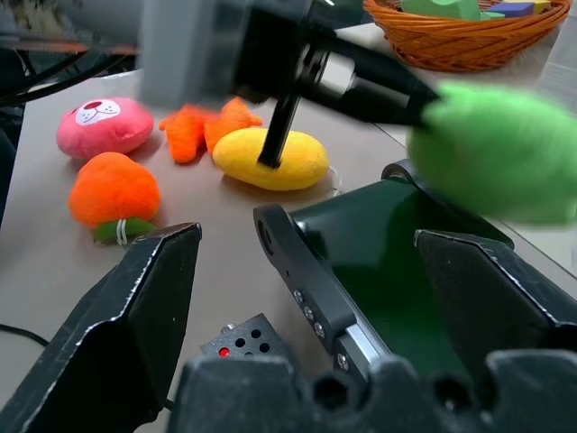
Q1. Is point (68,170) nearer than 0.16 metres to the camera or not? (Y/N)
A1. N

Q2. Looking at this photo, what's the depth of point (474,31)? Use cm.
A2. 43.2

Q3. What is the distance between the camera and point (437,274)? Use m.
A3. 0.091

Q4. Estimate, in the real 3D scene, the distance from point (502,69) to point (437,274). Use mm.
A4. 564

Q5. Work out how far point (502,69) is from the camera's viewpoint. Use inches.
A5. 20.5

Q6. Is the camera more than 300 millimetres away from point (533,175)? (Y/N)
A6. N

